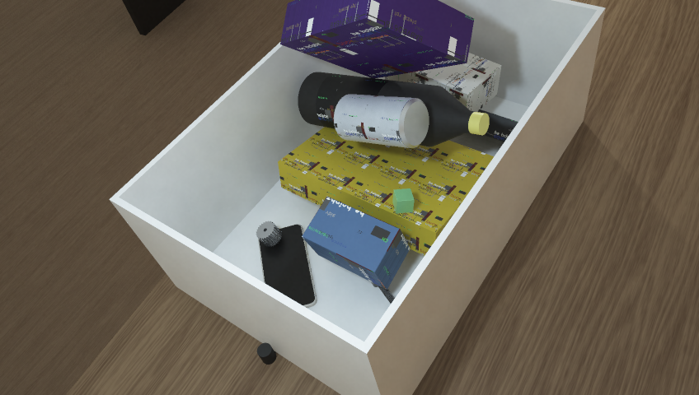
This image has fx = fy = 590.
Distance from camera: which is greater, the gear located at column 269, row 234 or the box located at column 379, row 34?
The gear.

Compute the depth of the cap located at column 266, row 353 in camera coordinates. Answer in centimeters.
78.9 cm.

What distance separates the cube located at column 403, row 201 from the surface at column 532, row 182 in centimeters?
20.2 cm.

